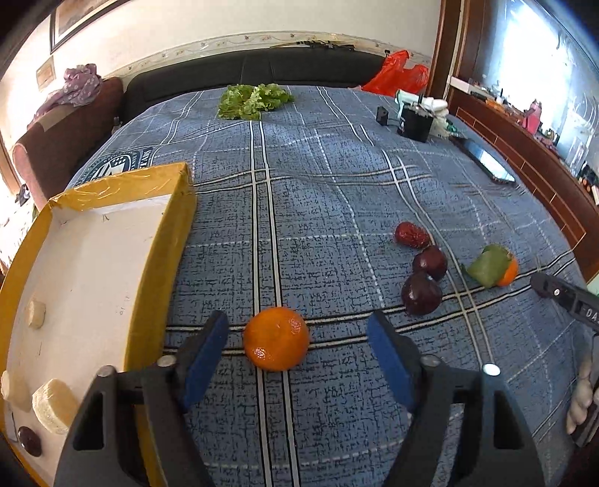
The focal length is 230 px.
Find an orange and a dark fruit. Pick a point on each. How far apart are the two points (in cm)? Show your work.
Orange: at (275, 337), depth ≈ 10.5 cm
Dark fruit: at (421, 291), depth ≈ 13.0 cm
Difference across the image ≈ 9.0 cm
Depth difference = 13.0 - 10.5 = 2.5 cm
Straight-line distance = sqrt(difference across the image^2 + depth difference^2) = sqrt(9.0^2 + 2.5^2) = 9.3 cm
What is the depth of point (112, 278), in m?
0.142
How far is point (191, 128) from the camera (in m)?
0.309
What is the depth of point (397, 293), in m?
0.150
